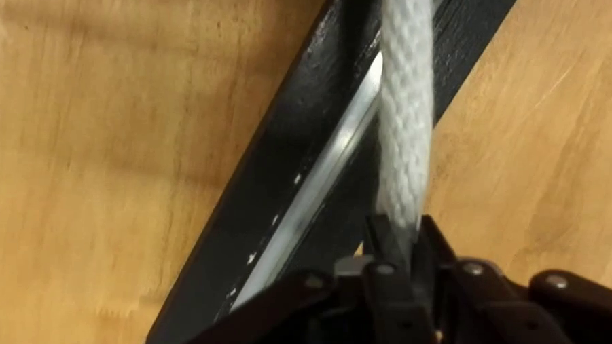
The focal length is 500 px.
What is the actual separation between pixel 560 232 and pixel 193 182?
0.236 m

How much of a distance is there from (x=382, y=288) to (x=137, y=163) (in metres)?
0.182

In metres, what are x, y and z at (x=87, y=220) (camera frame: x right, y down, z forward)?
(-0.116, 0.026, 0.267)

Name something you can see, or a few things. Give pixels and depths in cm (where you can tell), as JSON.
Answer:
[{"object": "pale central groove", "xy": [314, 194], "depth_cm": 22.1}, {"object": "thick off-white braided rope", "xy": [406, 86]}]

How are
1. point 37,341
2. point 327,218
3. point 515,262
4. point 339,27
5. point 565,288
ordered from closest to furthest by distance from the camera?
point 565,288, point 339,27, point 327,218, point 37,341, point 515,262

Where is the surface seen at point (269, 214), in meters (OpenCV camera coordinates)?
(-0.016, 0.019, 0.221)

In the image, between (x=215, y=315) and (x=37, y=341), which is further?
(x=37, y=341)

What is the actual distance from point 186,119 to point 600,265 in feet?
0.959

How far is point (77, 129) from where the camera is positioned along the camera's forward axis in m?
0.250

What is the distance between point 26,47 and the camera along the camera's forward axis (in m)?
0.233

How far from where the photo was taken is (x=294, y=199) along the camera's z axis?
0.220 metres

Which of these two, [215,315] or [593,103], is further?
[593,103]

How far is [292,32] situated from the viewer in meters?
0.252

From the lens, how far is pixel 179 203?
0.272 meters

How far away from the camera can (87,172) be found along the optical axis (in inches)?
10.15

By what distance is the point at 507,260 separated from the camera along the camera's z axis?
0.325 meters

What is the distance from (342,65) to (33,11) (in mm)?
142

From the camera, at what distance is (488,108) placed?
0.931 ft
